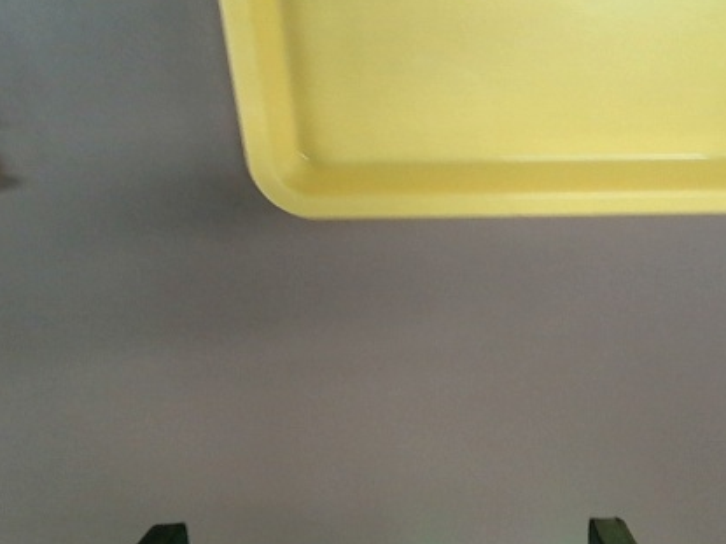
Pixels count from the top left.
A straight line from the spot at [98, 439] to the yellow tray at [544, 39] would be 45.2 cm long.
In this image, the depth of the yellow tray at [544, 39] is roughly 37.1 cm.
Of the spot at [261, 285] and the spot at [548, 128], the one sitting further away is the spot at [261, 285].
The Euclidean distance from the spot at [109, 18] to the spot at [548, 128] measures 25.8 cm.
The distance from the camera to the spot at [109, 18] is 39.7 cm.
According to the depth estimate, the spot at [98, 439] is 56.3 cm from the camera.
